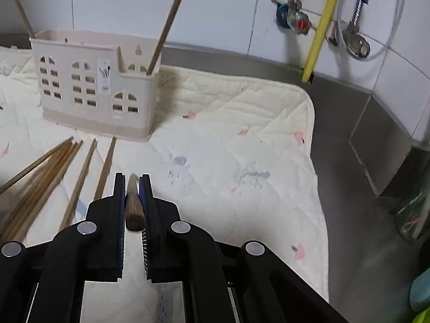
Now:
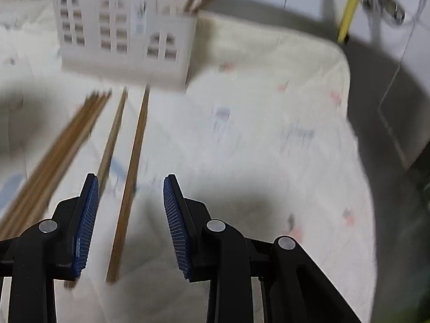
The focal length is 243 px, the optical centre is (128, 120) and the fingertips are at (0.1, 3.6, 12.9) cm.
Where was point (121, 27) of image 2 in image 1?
[89, 86]
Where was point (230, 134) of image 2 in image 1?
[185, 178]
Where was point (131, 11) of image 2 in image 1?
[97, 73]
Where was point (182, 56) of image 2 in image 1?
[144, 111]
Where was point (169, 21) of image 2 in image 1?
[130, 81]
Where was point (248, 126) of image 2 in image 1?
[203, 171]
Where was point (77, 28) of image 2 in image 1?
[54, 84]
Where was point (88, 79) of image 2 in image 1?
[64, 128]
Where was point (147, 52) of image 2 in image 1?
[112, 108]
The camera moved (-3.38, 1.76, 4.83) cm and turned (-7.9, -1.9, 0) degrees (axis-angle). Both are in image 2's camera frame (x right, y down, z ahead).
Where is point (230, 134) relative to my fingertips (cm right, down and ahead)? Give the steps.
In image 1: (185, 178)
Lens distortion: too large to triangulate
Depth by eye: about 26.3 cm
Right of the camera: about 11.8 cm
Down from the camera: about 1.6 cm
From the fingertips = (right, down, depth) - fingertips = (11.8, 1.6, 26.3) - (0.1, 3.6, 12.9) = (11.7, -2.0, 13.4) cm
If I closed now, would that point be between the fingertips? no
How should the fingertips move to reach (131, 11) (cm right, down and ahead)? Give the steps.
In image 1: (97, 73)
Lens distortion: small
Corrected for the turn = (97, 73) rotated by (7.9, 1.9, 0) degrees = (104, 37)
Shift in x = 104 - 131 = -27 px
Pixels from centre = 104 - 128 = -24 px
Depth = (focal length * move right - pixels from centre * move ahead) / shift = (243 * (-3.38) - (-24) * 4.83) / (-27) = (-821.34 - (-115.92)) / (-27) = -705.42 / (-27) = 26.1 cm
Right of the camera: about 0.3 cm
Down from the camera: about -12.6 cm
From the fingertips = (right, down, depth) - fingertips = (0.3, -12.6, 26.1) - (0.1, 3.6, 12.9) = (0.2, -16.2, 13.2) cm
If I closed now, would that point be between the fingertips? no
